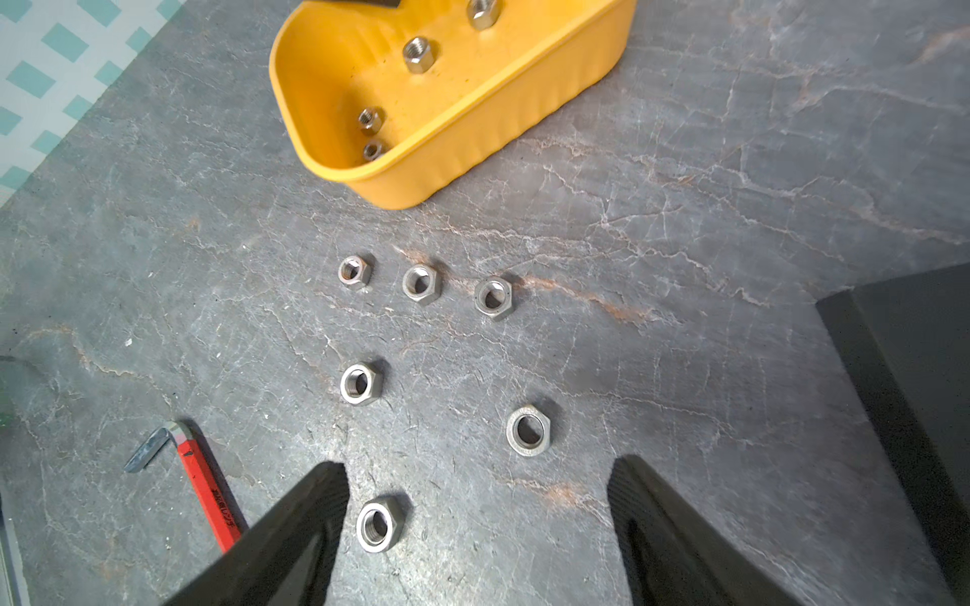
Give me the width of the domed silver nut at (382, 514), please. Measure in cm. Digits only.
2.8

